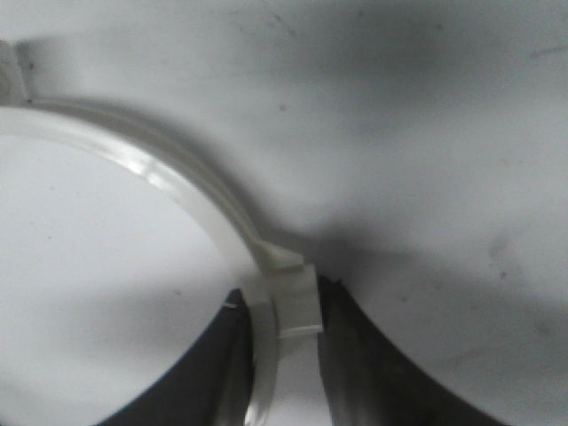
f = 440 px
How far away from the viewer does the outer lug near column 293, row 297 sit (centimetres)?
Around 11.3 cm.
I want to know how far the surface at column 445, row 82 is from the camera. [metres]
Around 0.111 m.
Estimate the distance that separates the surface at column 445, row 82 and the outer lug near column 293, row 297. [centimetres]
Around 6.7 cm.
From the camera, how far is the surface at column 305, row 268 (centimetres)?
Around 11.4 cm.
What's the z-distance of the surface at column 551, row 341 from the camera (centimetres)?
Around 12.6 cm.
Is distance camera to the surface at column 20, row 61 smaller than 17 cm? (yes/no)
Yes.
